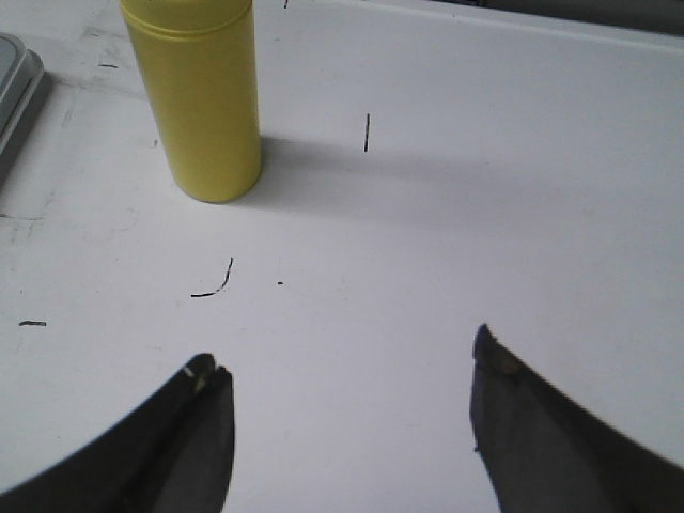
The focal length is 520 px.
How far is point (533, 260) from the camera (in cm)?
37.0
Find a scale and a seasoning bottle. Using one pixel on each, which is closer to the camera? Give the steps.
Scale: pixel (16, 90), depth ≈ 36.0 cm
Seasoning bottle: pixel (198, 102), depth ≈ 28.1 cm
Depths: 28.1 < 36.0
Answer: seasoning bottle
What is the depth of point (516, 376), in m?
0.095
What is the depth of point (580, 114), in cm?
44.3
